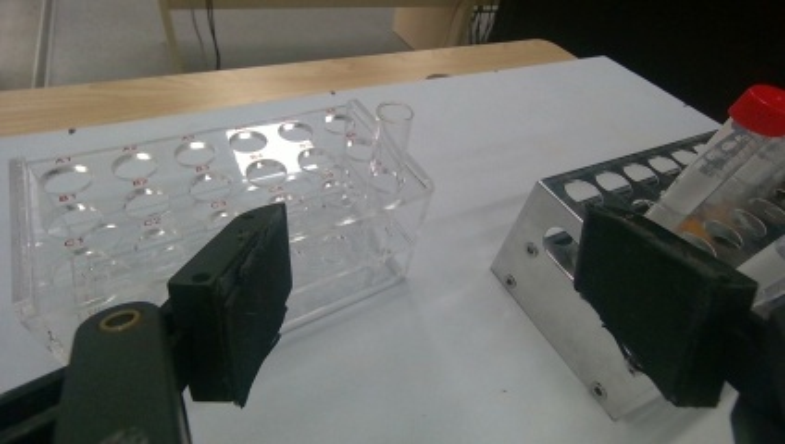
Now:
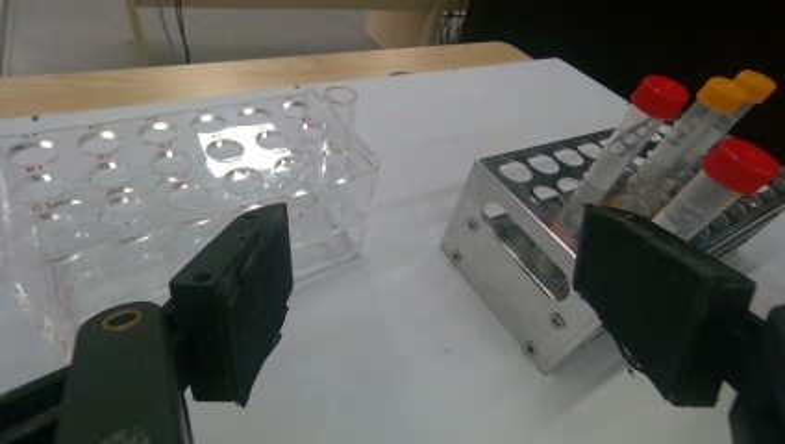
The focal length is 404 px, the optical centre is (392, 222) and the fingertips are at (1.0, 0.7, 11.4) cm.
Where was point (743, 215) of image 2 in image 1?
out of view
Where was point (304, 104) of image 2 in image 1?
[347, 117]
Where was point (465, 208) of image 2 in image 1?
[523, 231]
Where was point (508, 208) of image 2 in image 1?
[572, 231]
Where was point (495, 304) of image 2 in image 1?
[555, 337]
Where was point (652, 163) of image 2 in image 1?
[738, 181]
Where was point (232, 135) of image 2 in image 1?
[273, 155]
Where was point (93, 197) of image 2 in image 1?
[128, 228]
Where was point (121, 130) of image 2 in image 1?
[156, 151]
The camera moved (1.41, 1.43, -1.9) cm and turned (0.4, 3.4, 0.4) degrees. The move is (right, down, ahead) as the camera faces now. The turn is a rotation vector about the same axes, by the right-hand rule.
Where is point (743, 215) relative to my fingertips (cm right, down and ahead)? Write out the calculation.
Same point in image 1: out of view, so can't triangulate
Estimated depth: about 23.4 cm
Right of the camera: about 20.6 cm
Down from the camera: about -0.4 cm
From the fingertips = (right, down, depth) - fingertips = (20.6, -0.4, 23.4) - (1.0, 0.7, 11.4) = (19.6, -1.1, 12.0) cm
Between the fingers? no
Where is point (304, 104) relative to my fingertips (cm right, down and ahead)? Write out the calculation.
Same point in image 1: (347, 117)
Lens distortion: small
Corrected for the turn = (347, 117) rotated by (-0.4, -3.4, -0.4) degrees = (322, 120)
Parallax in x = 322 - 304 = 18 px
Pixels from centre = 322 - 392 = -70 px
Depth = (focal length * move right - pixels from centre * move ahead) / parallax = (404 * 1.41 - (-70) * (-1.9)) / 18 = (569.64 - 133) / 18 = 436.64 / 18 = 24.3 cm
Right of the camera = (x - centre x) * depth / focal length = (304 - 392) * 24.3 / 404 = -5.3 cm
Down from the camera = (y - centre y) * depth / focal length = (104 - 222) * 24.3 / 404 = -7.1 cm
From the fingertips = (right, down, depth) - fingertips = (-5.3, -7.1, 24.3) - (1.0, 0.7, 11.4) = (-6.3, -7.8, 12.9) cm
Between the fingers? no
